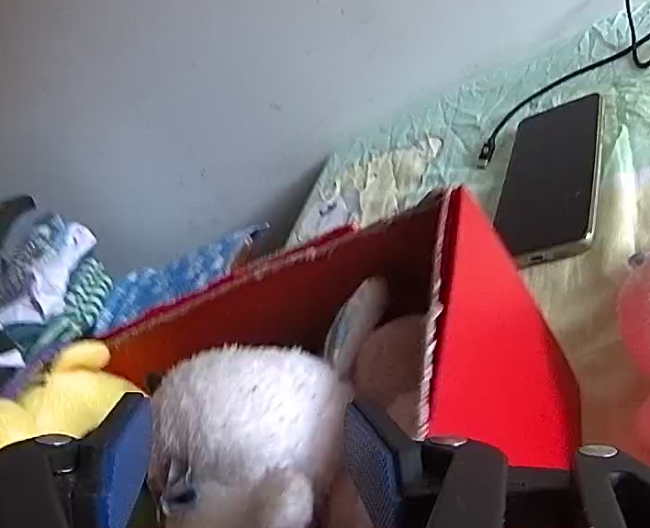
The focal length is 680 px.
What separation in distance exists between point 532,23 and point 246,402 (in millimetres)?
529

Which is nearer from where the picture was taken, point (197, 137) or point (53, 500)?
point (53, 500)

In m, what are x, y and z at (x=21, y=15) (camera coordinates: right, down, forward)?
(-0.369, -0.308, 0.747)

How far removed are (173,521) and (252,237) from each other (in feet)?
1.89

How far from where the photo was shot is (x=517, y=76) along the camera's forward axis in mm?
603

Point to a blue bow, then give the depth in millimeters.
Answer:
[181, 488], 207 millimeters

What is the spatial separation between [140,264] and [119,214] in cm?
9.3

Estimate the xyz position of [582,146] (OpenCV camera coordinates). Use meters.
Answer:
(0.177, -0.078, 0.439)

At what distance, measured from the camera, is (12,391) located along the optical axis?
0.69 m

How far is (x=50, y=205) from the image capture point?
3.162 ft

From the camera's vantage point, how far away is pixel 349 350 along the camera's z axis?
25.7cm

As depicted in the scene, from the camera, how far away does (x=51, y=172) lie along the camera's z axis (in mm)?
914

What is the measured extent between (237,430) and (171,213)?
2.406 feet

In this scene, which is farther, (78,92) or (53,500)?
(78,92)

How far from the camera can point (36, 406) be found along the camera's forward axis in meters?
0.32

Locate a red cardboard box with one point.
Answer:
(503, 351)

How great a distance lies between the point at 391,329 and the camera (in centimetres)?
25.6

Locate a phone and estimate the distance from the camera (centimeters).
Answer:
(554, 176), 43.6 centimeters

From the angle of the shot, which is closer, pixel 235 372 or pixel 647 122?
pixel 235 372

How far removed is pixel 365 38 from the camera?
66.4 centimetres
